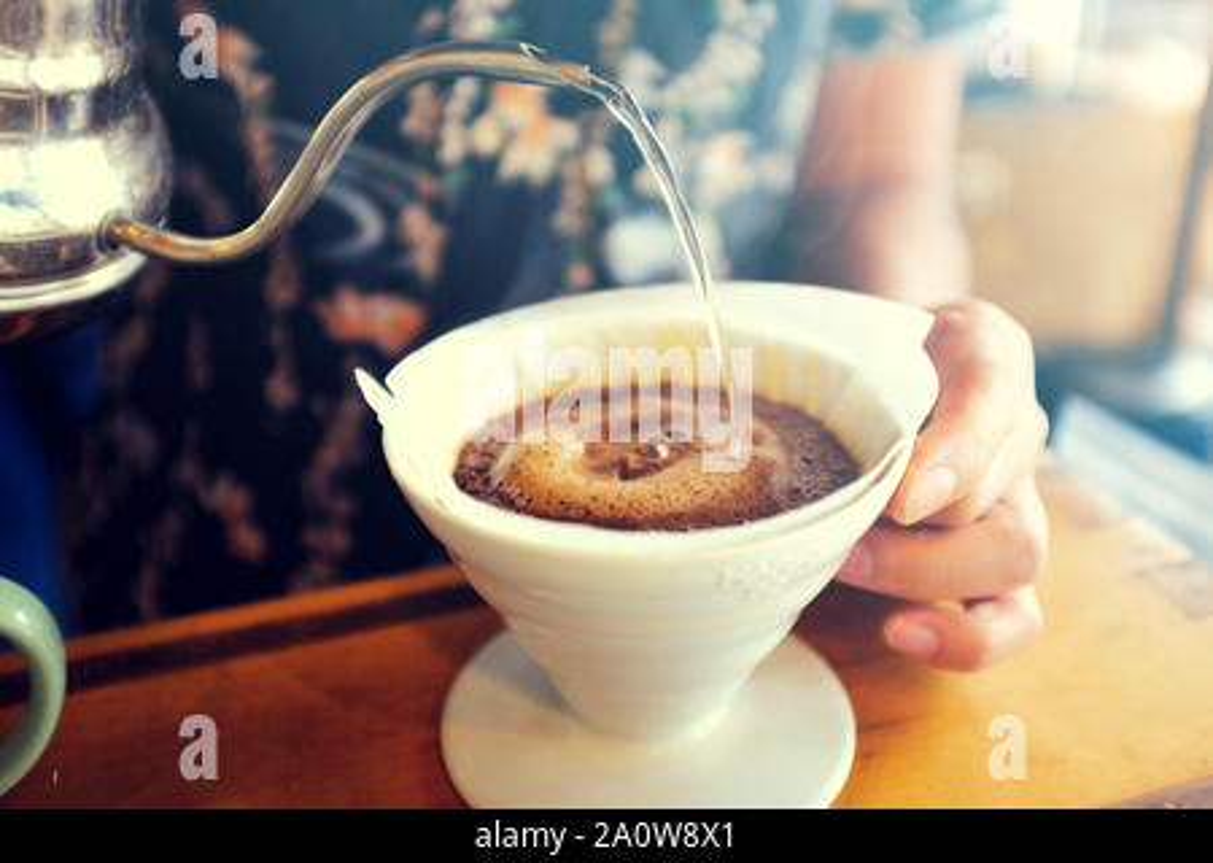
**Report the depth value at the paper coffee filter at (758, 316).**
The depth is 38.3cm.

